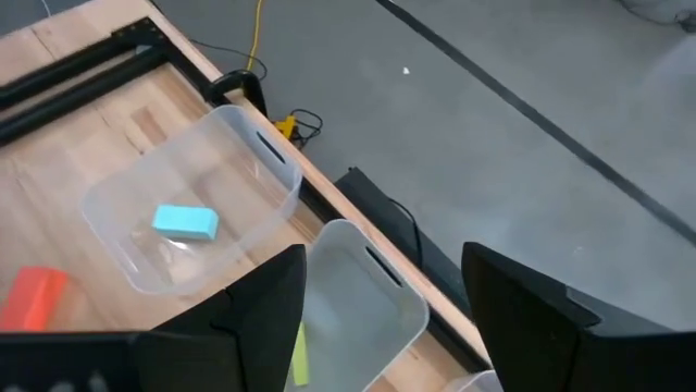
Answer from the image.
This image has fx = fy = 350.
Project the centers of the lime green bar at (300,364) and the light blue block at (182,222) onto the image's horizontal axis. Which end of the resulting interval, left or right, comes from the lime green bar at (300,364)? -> right
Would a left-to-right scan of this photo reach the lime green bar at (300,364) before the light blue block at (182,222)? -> no
